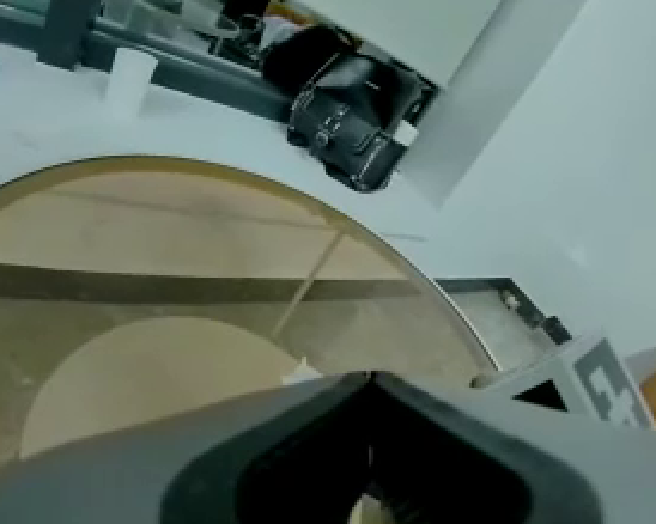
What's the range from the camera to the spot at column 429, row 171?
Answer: It's roughly 990 millimetres from the lens.
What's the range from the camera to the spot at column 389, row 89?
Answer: It's roughly 759 millimetres from the lens.
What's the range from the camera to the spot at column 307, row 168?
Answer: It's roughly 779 millimetres from the lens.
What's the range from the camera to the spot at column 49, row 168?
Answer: It's roughly 315 millimetres from the lens.
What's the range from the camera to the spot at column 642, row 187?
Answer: It's roughly 1237 millimetres from the lens.
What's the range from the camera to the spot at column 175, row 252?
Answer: It's roughly 485 millimetres from the lens.
